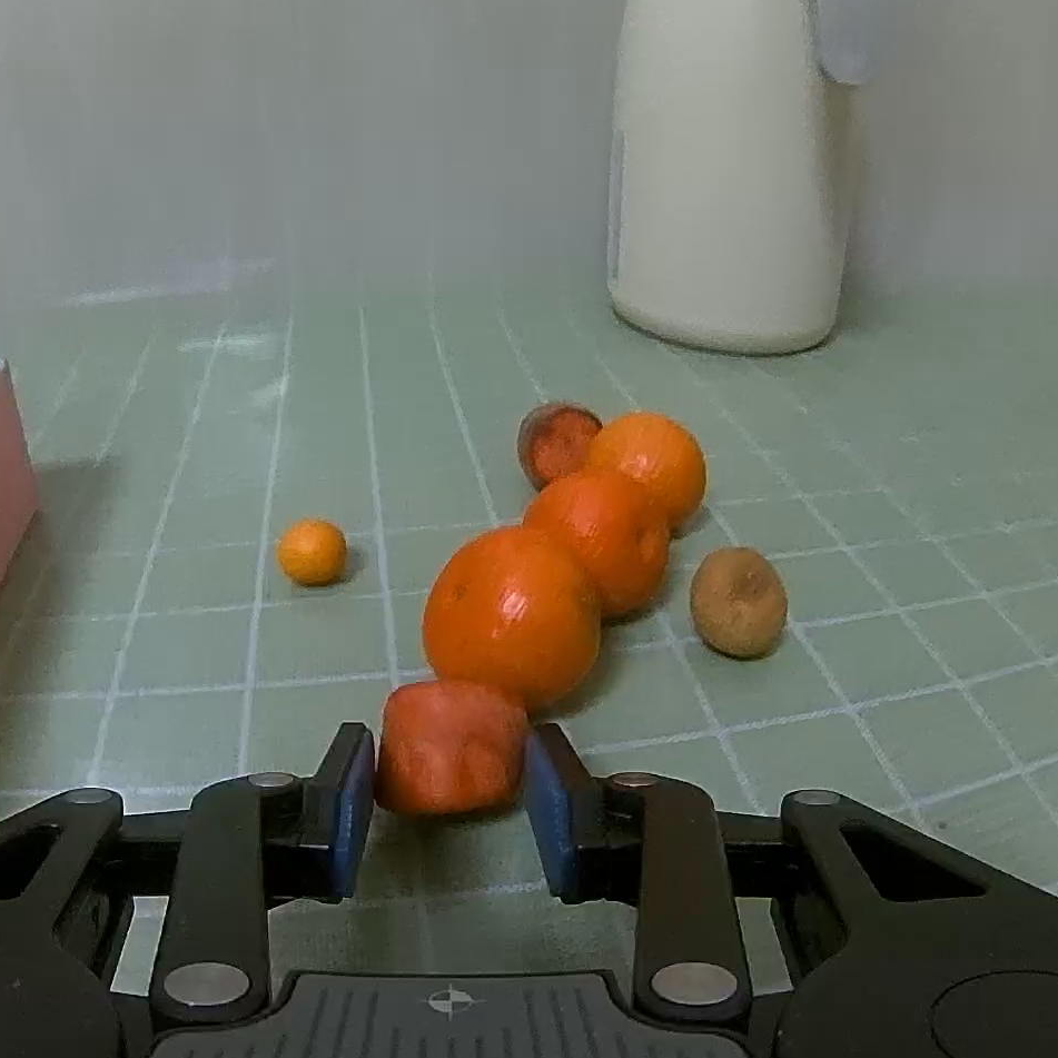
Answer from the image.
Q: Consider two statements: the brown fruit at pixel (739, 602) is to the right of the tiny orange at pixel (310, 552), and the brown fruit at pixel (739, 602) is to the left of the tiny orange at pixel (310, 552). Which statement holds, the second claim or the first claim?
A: the first claim
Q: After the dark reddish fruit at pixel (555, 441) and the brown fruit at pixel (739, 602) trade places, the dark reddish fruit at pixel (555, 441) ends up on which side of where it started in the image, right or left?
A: right
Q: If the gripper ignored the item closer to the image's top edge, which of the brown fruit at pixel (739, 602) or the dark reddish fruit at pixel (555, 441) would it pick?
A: the brown fruit
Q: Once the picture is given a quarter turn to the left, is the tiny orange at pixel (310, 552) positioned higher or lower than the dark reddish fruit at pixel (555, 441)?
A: lower
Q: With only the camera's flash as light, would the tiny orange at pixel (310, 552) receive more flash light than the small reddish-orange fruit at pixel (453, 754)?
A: no
